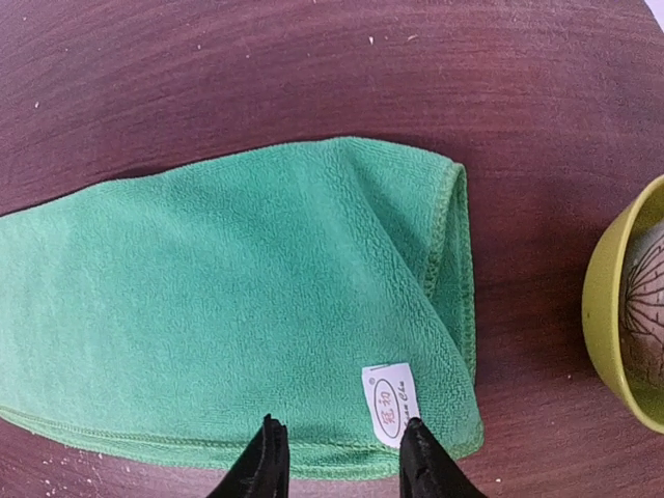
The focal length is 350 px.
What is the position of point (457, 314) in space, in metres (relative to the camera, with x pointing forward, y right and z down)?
(0.146, 0.052, 0.030)

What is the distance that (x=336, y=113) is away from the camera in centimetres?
16.9

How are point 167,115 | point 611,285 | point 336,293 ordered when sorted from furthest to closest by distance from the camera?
point 167,115, point 336,293, point 611,285

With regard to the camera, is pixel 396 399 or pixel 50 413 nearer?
pixel 396 399

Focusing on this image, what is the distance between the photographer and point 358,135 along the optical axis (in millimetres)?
167

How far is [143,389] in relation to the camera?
0.152 meters

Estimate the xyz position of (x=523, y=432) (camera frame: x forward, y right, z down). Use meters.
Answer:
(0.140, 0.092, 0.091)

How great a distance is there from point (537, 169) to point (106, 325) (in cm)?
24.0

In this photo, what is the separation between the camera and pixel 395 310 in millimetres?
137

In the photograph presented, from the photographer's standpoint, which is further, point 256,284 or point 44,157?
point 44,157

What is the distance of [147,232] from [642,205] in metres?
0.232

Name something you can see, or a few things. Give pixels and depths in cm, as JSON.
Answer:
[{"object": "yellow-green bowl", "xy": [623, 311], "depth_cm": 10.7}, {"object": "white label", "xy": [388, 403], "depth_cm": 13.0}]

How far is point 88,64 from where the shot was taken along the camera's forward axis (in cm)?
19.6

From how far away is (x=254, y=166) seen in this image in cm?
15.8

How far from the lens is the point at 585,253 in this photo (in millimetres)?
148

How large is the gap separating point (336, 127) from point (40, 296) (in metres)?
0.207

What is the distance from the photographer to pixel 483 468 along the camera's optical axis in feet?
0.457
